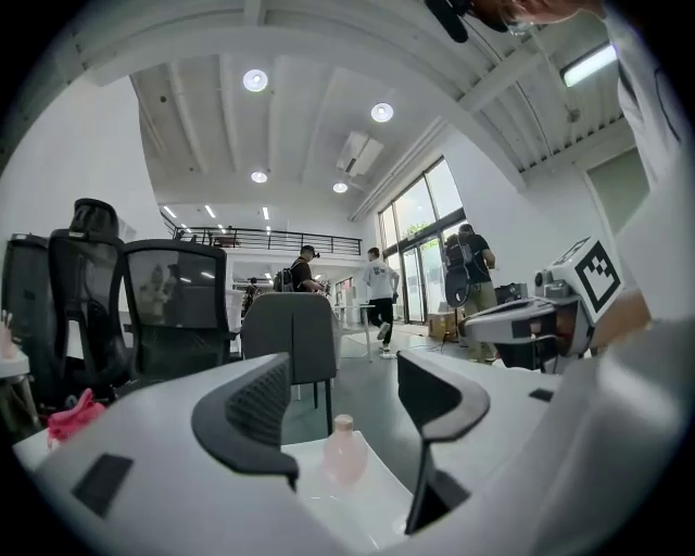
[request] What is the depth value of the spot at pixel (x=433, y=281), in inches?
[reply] About 169.1 in.
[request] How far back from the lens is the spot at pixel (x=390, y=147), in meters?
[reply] Depth: 4.417 m.
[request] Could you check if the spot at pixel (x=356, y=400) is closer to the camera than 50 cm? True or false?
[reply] False
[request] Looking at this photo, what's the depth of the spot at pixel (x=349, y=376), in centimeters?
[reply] Estimated at 158.5 cm.
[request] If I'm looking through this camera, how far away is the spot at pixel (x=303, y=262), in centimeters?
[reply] Close to 202.6 cm.
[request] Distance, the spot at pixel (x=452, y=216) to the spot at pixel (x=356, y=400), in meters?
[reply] approx 4.319 m
